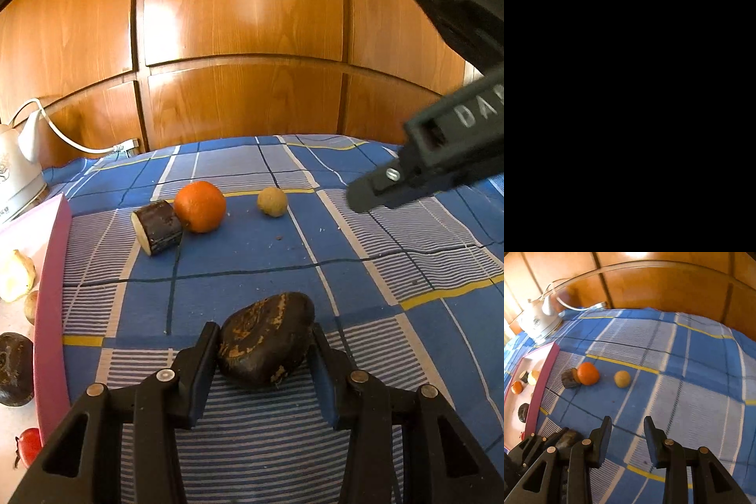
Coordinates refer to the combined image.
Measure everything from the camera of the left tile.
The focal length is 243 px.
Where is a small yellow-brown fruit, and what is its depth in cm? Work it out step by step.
Location: (272, 201)
Edge pixels: (256, 202), (288, 202)
Apparent size = 288 - 256 = 32 px
Actual size ≈ 2.7 cm
Distance from the camera = focal length * actual size / apparent size = 243 * 2.7 / 32 = 20.5 cm
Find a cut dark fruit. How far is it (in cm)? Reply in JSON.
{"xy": [158, 227], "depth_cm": 15.5}
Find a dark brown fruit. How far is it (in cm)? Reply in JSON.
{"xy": [268, 338], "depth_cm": 8.9}
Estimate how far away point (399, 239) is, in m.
0.188
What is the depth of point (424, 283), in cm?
14.9
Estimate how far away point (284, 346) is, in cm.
8.8
